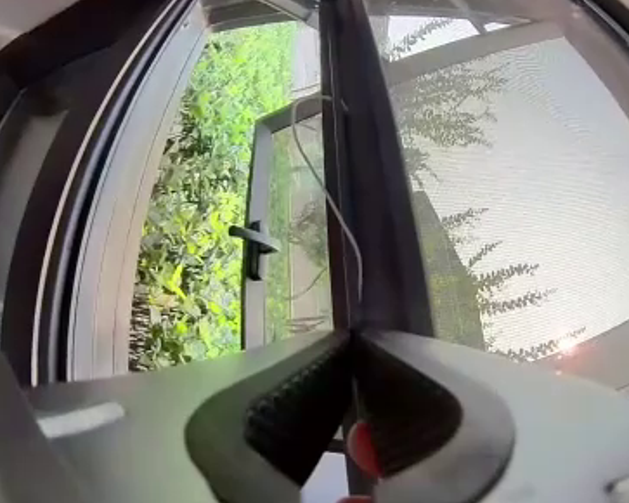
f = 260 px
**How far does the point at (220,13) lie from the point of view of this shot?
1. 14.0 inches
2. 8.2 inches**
1

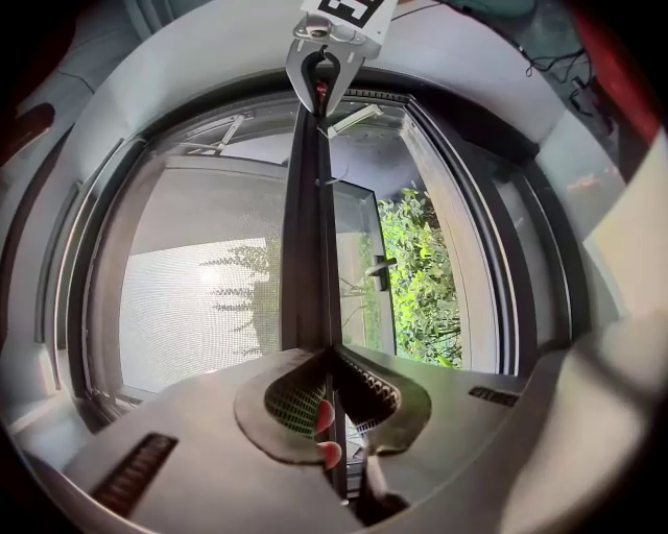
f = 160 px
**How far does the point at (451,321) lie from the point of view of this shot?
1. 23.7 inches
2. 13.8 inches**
2

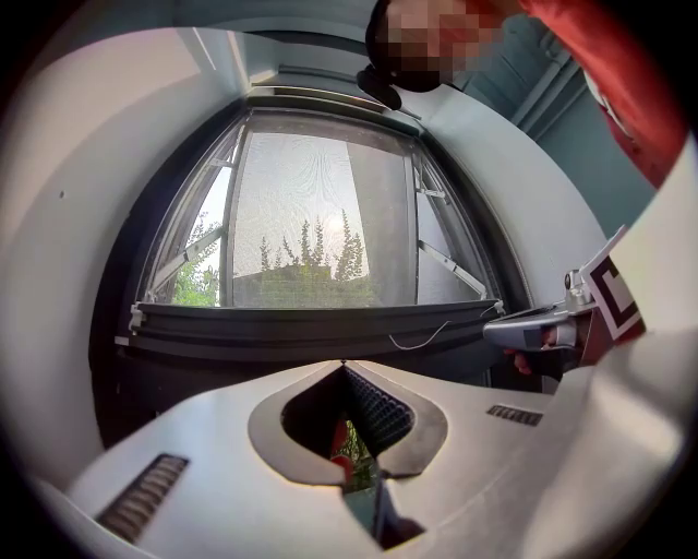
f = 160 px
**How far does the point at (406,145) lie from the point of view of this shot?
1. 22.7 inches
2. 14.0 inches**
1

